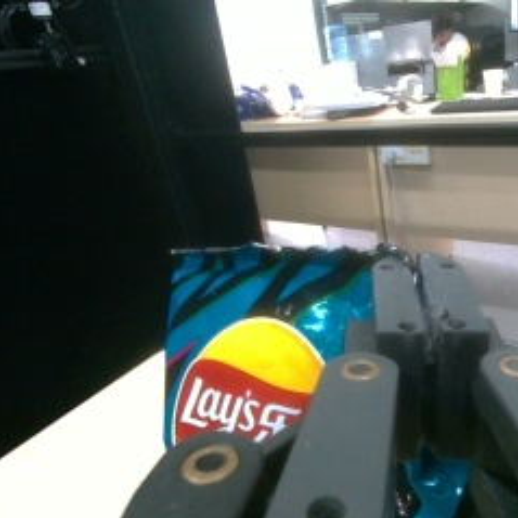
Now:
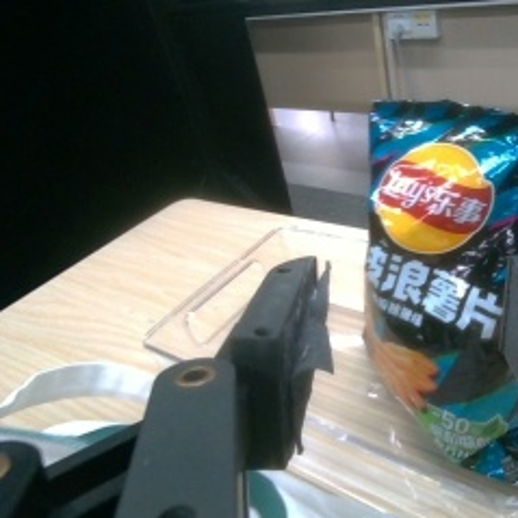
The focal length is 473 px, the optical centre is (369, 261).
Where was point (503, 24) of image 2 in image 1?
[493, 155]
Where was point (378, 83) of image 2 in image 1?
[371, 202]
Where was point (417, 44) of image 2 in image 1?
[409, 169]
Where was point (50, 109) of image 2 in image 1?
[42, 227]
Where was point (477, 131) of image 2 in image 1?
out of view
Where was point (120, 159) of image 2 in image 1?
[107, 274]
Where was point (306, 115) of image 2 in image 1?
[298, 222]
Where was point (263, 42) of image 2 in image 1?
[261, 160]
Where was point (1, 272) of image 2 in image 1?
out of view
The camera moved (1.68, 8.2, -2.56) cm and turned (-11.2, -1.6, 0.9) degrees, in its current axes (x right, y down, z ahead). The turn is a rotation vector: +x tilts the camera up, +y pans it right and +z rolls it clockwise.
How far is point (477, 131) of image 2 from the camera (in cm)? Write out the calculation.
Match in image 1: out of view, so can't triangulate
Depth ≈ 23.1 cm
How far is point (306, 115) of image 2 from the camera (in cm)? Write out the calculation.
Match in image 1: (298, 222)
Lens distortion: small
Without the rotation = (298, 222) rotated by (11.2, 1.6, -0.9) degrees = (308, 128)
Parallax in y = 128 − 115 = 13 px
Pixels from centre = 128 − 261 = -133 px
Depth = (focal length × move down − pixels from centre × move ahead) / parallax = (473 × 8.2 − (-133) × (-2.56)) / 13 = (3878.6 − 340.48) / 13 = 3538.12 / 13 = 272.2 cm
